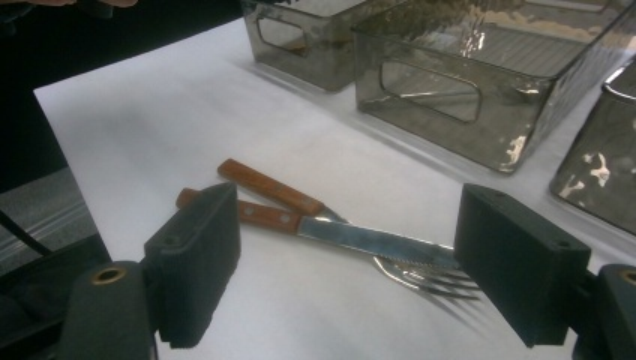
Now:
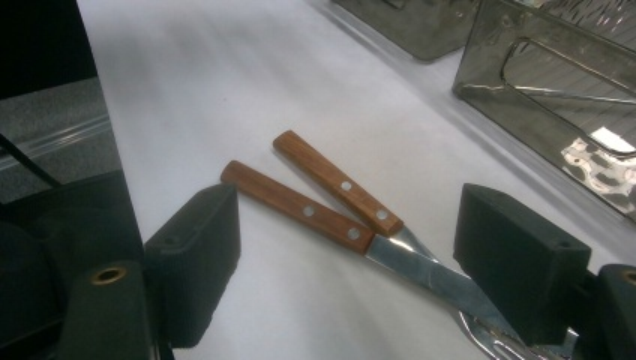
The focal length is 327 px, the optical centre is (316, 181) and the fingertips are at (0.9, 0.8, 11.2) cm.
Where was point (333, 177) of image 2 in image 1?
[266, 184]
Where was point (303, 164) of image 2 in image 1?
[242, 180]
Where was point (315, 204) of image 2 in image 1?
[253, 205]
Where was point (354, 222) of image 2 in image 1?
[285, 211]
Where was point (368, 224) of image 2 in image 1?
[295, 210]
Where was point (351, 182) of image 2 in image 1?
[281, 184]
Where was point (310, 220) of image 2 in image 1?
[250, 217]
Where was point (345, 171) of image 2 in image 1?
[276, 178]
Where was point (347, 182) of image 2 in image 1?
[277, 185]
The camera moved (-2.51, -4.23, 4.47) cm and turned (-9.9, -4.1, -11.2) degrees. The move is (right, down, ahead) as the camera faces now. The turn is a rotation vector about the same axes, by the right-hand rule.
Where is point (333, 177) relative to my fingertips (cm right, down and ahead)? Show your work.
Same point in image 1: (266, 184)
Lens distortion: small
Corrected for the turn = (266, 184) rotated by (9.9, 4.1, 11.2) degrees = (295, 120)
Parallax in y = 120 − 177 = -57 px
Pixels from centre = 120 − 181 = -61 px
Depth = (focal length × move down − pixels from centre × move ahead) / parallax = (327 × (-4.23) − (-61) × 4.47) / (-57) = (-1383.21 − (-272.67)) / (-57) = -1110.54 / (-57) = 19.5 cm
Right of the camera = (x − centre x) × depth / focal length = (333 − 316) × 19.5 / 327 = 1.0 cm
Down from the camera = (y − centre y) × depth / focal length = (177 − 181) × 19.5 / 327 = -0.2 cm
From the fingertips = (right, down, depth) − fingertips = (1.0, -0.2, 19.5) − (0.9, 0.8, 11.2) = (0.1, -1.0, 8.3) cm
Between the fingers? no
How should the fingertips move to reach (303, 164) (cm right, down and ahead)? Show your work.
Same point in image 1: (242, 180)
Lens distortion: small
Corrected for the turn = (242, 180) rotated by (9.9, 4.1, 11.2) degrees = (272, 111)
Parallax in y = 111 − 164 = -53 px
Pixels from centre = 111 − 181 = -70 px
Depth = (focal length × move down − pixels from centre × move ahead) / parallax = (327 × (-4.23) − (-70) × 4.47) / (-53) = (-1383.21 − (-312.9)) / (-53) = -1070.31 / (-53) = 20.2 cm
Right of the camera = (x − centre x) × depth / focal length = (303 − 316) × 20.2 / 327 = -0.8 cm
Down from the camera = (y − centre y) × depth / focal length = (164 − 181) × 20.2 / 327 = -1.1 cm
From the fingertips = (right, down, depth) − fingertips = (-0.8, -1.1, 20.2) − (0.9, 0.8, 11.2) = (-1.7, -1.9, 9.0) cm
Between the fingers? no
